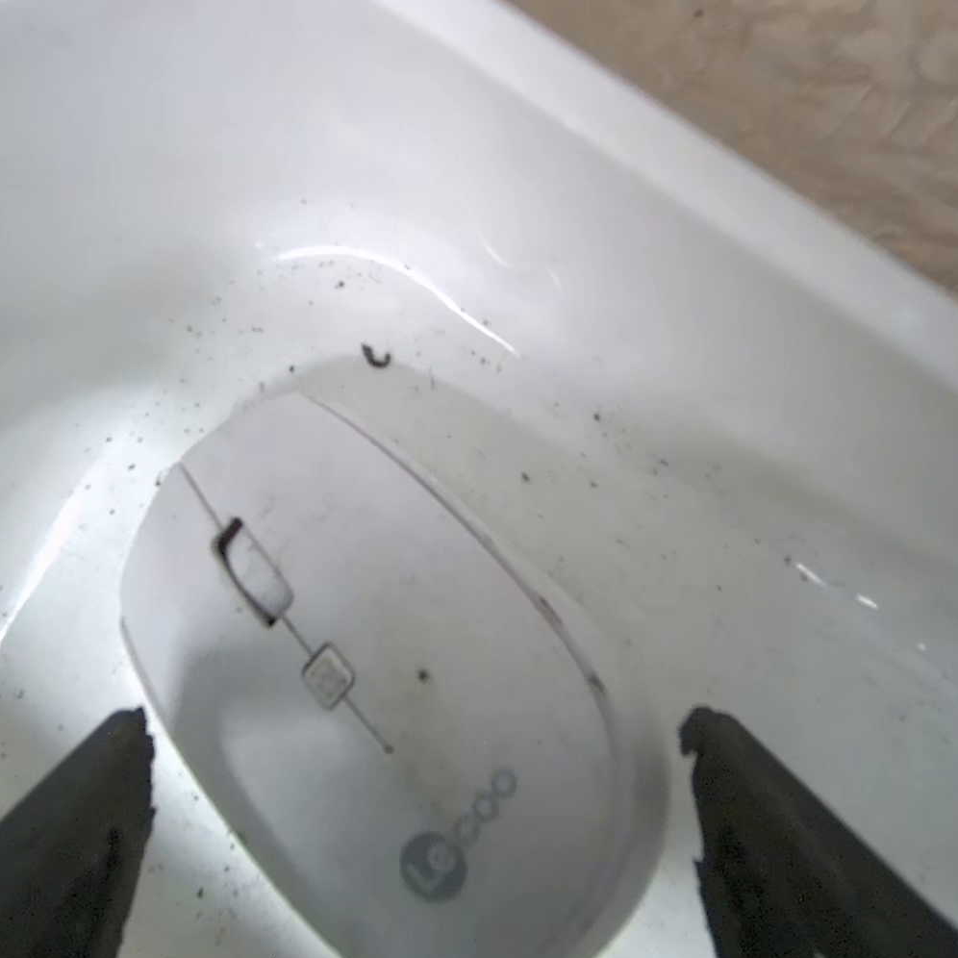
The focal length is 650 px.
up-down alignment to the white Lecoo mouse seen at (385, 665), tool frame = up by 1 centimetre
